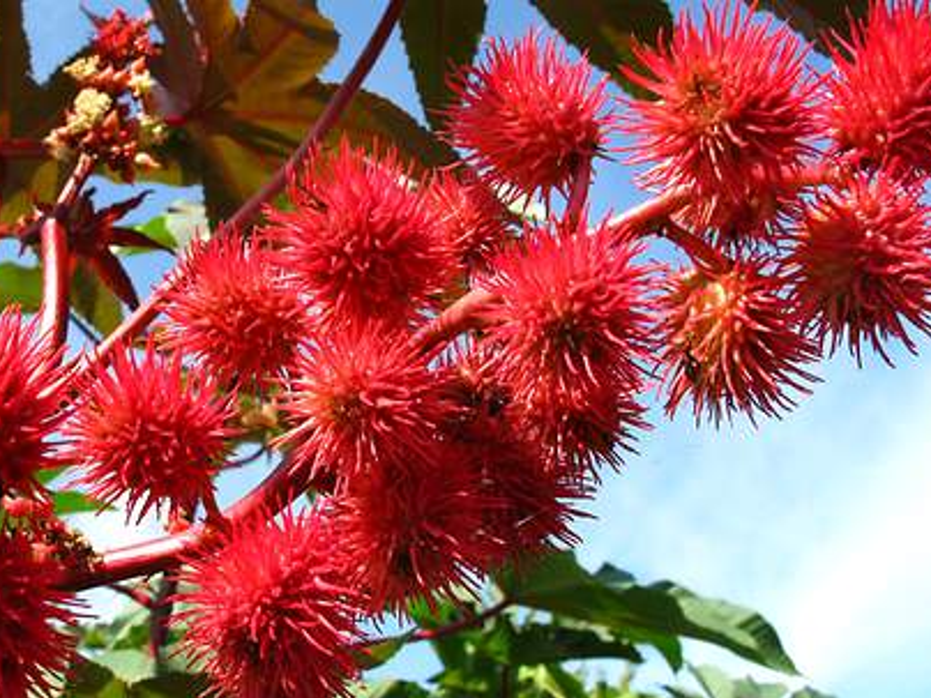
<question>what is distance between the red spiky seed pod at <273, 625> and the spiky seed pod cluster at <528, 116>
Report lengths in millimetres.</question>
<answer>Approx. 101 millimetres.</answer>
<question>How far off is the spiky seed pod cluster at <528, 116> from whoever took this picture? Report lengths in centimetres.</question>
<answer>Approx. 29.5 centimetres.</answer>
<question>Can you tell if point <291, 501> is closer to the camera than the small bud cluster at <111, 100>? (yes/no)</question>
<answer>Yes.</answer>
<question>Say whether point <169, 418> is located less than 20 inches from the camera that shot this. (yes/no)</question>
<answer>Yes.</answer>
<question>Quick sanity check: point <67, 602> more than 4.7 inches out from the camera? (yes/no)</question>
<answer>Yes.</answer>
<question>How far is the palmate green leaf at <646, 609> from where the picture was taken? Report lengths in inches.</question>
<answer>Approx. 21.1 inches.</answer>
